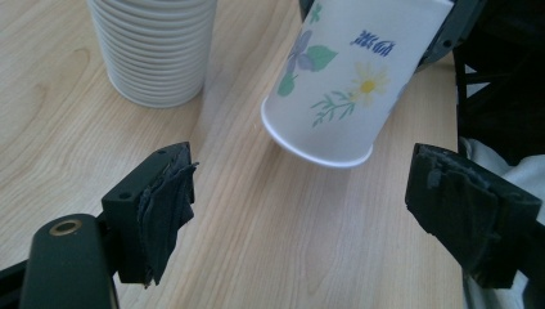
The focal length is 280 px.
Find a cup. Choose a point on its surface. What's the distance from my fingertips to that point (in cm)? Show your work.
Where the fingertips would meet: pixel (296, 173), depth ≈ 11.4 cm
Cup: pixel (361, 41), depth ≈ 11.3 cm
Forward = object depth - fingertip depth = 11.3 - 11.4 = -0.1 cm
Right of the fingertips ≈ 2.7 cm
Down from the fingertips ≈ -5.3 cm
Distance = √(forward² + right² + down²) = √((-0.1)² + 2.7² + (-5.3)²) = 5.9 cm
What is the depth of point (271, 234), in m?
0.195
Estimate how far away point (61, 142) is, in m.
0.178
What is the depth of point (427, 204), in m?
0.073
